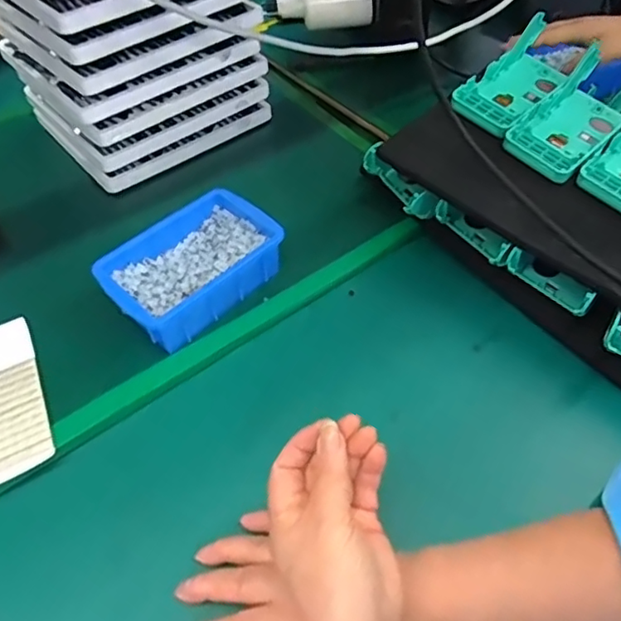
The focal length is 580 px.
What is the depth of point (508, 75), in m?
0.592
